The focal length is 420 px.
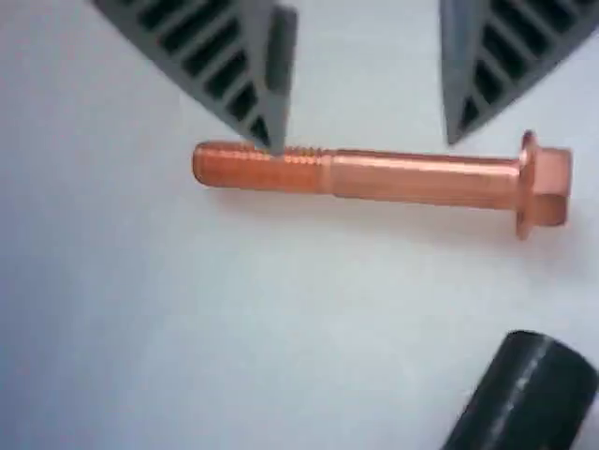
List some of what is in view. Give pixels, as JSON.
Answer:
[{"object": "loose sleeve", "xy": [524, 398]}]

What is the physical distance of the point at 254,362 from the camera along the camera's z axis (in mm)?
229

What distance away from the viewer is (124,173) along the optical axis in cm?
19.1

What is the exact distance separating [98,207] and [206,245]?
53 millimetres

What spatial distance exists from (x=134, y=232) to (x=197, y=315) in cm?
5.4

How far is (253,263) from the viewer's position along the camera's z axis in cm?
20.8

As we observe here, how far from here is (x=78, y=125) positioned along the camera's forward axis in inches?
7.18

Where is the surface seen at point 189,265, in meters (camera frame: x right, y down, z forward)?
(-0.055, 0.020, 0.211)

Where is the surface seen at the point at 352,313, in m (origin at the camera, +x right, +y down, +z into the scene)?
(0.027, 0.045, 0.213)

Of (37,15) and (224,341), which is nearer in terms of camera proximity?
(37,15)

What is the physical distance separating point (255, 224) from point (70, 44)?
104mm

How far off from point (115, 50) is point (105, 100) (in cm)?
2.1

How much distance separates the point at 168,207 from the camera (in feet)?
0.647

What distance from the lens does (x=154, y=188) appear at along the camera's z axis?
0.194m

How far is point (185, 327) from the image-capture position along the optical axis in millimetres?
225

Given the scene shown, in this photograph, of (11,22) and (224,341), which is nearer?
(11,22)

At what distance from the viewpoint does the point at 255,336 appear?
0.734ft
